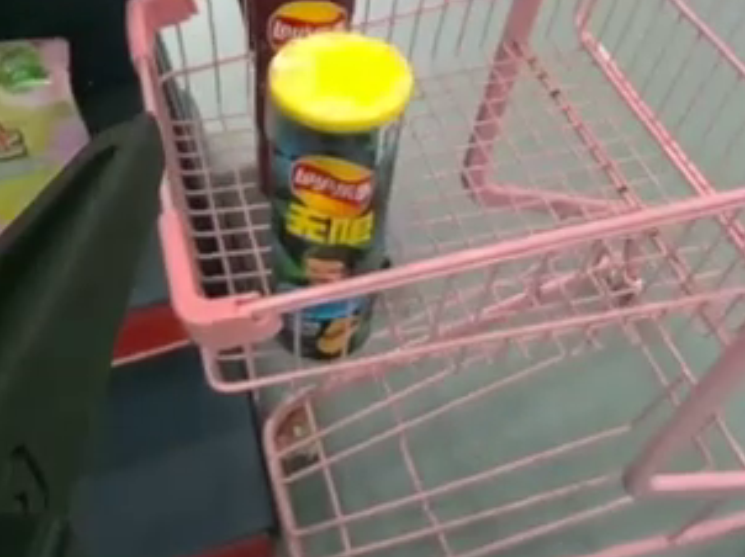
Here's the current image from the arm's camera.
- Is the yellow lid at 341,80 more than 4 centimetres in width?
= yes
